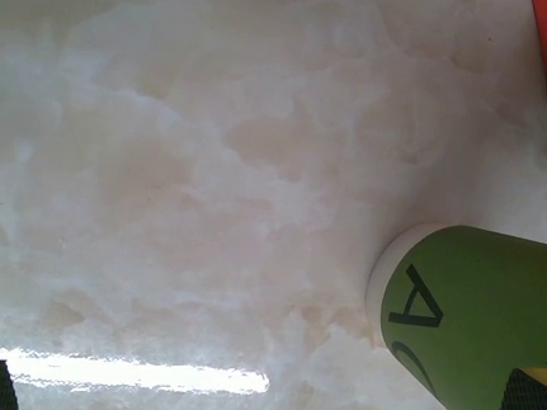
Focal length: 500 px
Question: Tell me the distance from the viewpoint to point (316, 88). In inches, please. Return JSON.
Answer: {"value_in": 7.2}

Question: Judging from the image, how far is point (479, 168) from point (361, 260)? In inches, please. Return JSON.
Answer: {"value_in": 2.8}

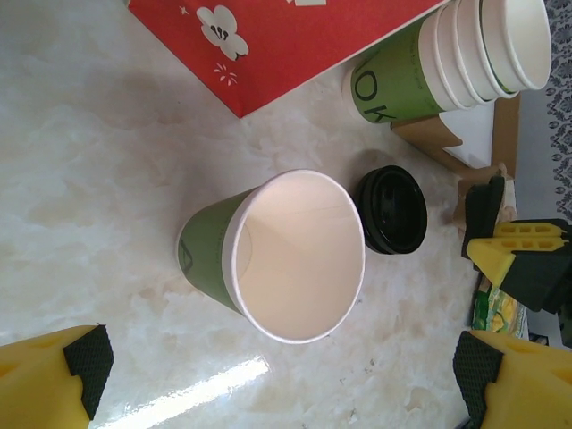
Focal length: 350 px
Question: Tell me the distance from the viewpoint to point (185, 344). In inches, please. Return JSON.
Answer: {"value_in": 9.9}

Question: Judging from the image, how far is point (277, 77) from point (304, 31)? In inches, please. Return JSON.
Answer: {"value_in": 1.6}

